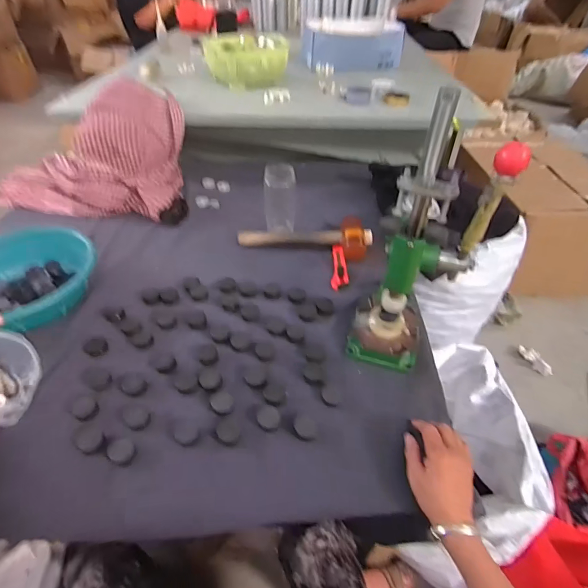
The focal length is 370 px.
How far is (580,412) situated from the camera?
1104mm

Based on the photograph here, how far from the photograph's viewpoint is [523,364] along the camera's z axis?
1236mm

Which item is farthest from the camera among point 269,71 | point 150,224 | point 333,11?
point 333,11

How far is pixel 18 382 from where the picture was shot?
57.1cm

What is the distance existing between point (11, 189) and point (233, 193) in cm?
56.8

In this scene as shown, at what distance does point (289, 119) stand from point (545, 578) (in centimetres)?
117.7

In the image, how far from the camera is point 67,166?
0.90 meters

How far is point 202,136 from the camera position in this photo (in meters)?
1.06

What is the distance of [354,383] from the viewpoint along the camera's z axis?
0.58 metres

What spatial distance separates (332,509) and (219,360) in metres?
0.28

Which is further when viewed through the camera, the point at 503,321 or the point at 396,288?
the point at 503,321

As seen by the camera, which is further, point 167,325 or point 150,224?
point 150,224

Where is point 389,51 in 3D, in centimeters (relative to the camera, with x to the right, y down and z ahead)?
(32.8, -83.2, 126.3)

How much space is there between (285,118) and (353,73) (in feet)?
1.46

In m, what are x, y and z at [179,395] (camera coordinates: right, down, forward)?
(-0.176, 0.155, 0.565)

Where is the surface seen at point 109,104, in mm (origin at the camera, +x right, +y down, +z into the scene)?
(-452, -465, 905)

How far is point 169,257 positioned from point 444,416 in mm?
605

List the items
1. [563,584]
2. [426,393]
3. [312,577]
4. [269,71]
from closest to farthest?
1. [312,577]
2. [426,393]
3. [563,584]
4. [269,71]

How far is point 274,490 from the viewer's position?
0.54 metres

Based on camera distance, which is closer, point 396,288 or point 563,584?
point 396,288

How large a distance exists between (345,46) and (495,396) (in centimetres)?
117.0

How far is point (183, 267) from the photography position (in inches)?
30.18

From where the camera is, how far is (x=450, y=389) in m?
0.87
